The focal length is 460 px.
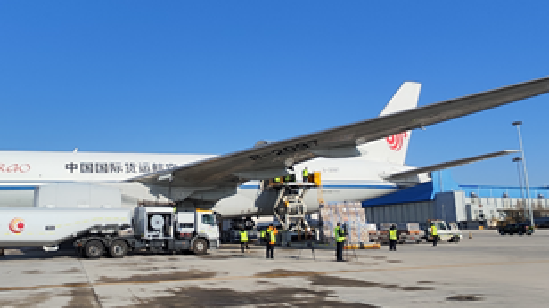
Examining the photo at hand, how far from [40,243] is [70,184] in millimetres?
4684

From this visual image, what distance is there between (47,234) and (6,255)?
6909mm

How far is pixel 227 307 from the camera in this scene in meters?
8.97

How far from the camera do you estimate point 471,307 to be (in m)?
9.16

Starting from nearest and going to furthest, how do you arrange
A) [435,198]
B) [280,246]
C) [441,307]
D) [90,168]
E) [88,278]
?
[441,307] < [88,278] < [90,168] < [280,246] < [435,198]

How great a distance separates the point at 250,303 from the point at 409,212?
68397 millimetres

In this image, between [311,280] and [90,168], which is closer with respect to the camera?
[311,280]

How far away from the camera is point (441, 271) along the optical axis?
50.6 feet

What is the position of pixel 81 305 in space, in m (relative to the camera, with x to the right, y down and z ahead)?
(-3.97, 3.12, 8.91)

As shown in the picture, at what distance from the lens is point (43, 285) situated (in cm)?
1165

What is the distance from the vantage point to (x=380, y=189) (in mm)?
32285

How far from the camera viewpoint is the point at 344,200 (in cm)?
3167

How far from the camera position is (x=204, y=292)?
421 inches

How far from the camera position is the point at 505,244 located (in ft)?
101

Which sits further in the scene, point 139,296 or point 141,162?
point 141,162

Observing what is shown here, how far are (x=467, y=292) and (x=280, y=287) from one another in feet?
13.8

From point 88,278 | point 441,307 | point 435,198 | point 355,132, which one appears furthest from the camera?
point 435,198

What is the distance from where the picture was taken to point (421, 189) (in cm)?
6744

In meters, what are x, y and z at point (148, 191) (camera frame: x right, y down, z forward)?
(-7.12, 2.14, 25.06)

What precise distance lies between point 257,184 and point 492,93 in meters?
15.6

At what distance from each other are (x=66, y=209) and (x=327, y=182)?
1688 centimetres

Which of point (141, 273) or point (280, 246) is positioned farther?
point (280, 246)

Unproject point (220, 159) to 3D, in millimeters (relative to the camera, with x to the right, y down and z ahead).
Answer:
(-2694, 295, 21885)
